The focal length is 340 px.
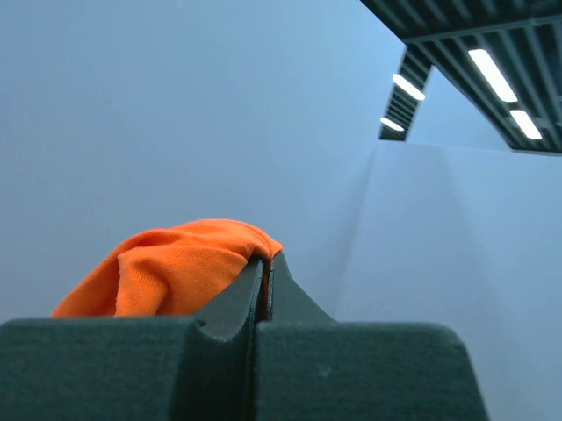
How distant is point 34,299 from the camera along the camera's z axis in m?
0.449

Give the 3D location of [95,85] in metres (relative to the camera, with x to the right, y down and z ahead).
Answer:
(-0.240, -0.165, 0.434)

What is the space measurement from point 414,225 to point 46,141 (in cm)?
77.9

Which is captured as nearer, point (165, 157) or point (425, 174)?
point (165, 157)

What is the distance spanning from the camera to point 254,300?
93 millimetres

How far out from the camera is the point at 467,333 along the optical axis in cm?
75.7

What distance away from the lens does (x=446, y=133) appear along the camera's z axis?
3.381 feet

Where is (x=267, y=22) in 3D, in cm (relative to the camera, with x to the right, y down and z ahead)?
(-2.7, -33.1, 58.7)

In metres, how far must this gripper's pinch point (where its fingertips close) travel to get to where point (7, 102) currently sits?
0.403

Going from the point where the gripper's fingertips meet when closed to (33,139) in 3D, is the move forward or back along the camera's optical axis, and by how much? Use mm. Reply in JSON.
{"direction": "forward", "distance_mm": 254}

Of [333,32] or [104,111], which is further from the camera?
[333,32]

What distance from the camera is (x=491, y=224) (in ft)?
2.487

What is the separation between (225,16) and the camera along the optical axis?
0.531 metres

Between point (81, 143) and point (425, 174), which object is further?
point (425, 174)

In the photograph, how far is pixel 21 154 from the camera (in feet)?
1.306

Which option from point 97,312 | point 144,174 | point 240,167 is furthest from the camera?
point 240,167

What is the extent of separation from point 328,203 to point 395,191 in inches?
8.08

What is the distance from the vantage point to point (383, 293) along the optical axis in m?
0.899

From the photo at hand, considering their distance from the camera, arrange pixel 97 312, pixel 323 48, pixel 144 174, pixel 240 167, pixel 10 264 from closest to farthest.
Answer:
pixel 97 312, pixel 10 264, pixel 144 174, pixel 240 167, pixel 323 48

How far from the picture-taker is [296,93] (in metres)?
0.674

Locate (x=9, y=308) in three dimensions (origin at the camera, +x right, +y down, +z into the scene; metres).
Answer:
(-0.349, 0.119, 0.433)

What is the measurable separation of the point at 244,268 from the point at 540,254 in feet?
2.592

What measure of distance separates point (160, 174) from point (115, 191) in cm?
7.0

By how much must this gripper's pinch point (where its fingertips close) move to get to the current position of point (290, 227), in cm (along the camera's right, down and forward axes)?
(2.2, 1.0, 60.9)

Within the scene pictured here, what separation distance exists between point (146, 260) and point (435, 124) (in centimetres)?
103.1

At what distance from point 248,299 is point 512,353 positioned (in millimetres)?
820

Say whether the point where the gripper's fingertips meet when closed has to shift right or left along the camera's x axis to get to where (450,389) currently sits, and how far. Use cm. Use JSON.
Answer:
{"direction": "right", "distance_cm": 2.1}
